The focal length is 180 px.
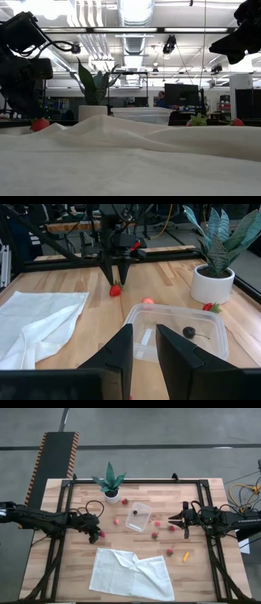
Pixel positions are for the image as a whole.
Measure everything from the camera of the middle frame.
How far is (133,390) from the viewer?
10.70 inches

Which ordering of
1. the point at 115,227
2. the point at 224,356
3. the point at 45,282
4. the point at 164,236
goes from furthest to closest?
the point at 164,236
the point at 45,282
the point at 115,227
the point at 224,356

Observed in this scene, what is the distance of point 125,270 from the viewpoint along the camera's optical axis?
0.488 meters

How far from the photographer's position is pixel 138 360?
0.321 m

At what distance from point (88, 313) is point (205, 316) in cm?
27.2

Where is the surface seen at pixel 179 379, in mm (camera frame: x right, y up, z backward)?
(20, -32, -72)

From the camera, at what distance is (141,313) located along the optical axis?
0.375 meters

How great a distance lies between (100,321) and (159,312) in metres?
0.141

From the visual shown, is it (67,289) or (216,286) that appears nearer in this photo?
(216,286)

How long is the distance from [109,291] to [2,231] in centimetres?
43.0

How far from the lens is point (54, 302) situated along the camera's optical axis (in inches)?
19.39

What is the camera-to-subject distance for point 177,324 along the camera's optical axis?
37.1 centimetres

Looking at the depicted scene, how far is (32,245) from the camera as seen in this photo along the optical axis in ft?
5.257

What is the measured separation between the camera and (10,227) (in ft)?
1.967

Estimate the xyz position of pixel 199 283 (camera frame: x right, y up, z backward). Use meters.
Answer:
(0.176, 0.048, -0.446)

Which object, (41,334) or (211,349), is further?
(41,334)

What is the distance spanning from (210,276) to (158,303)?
14.8 centimetres

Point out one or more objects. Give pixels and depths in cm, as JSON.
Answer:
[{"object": "dark berry", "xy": [188, 333], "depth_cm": 34.6}]
